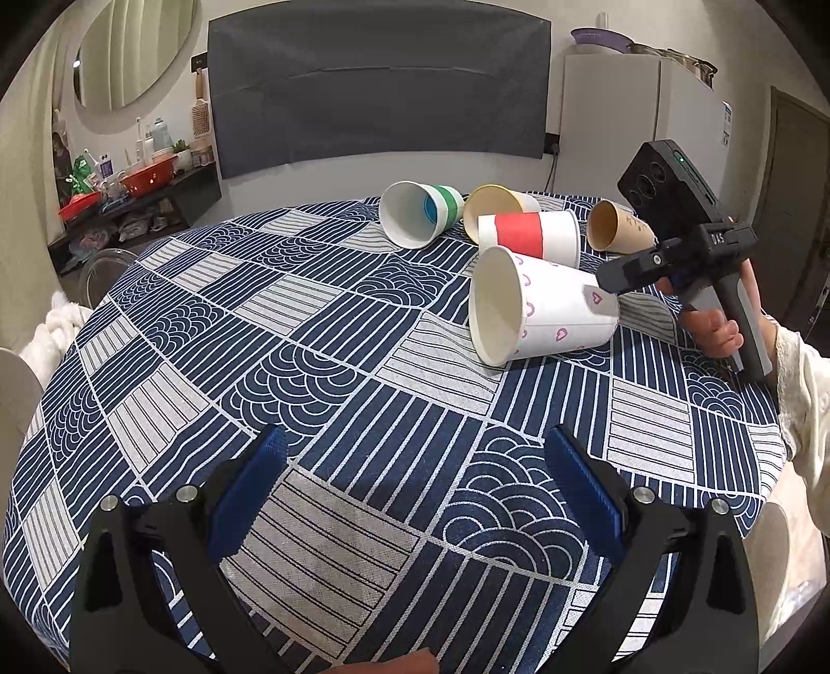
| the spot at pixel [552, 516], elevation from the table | 0.0 cm |
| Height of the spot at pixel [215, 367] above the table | 0.0 cm |
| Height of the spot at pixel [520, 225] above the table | 5.6 cm |
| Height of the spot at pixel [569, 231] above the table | 6.1 cm |
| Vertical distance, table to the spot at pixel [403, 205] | 4.0 cm |
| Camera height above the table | 14.7 cm |
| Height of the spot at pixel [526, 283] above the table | 6.3 cm |
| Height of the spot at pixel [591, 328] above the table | 3.5 cm |
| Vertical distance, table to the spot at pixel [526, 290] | 6.1 cm |
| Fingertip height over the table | 3.5 cm |
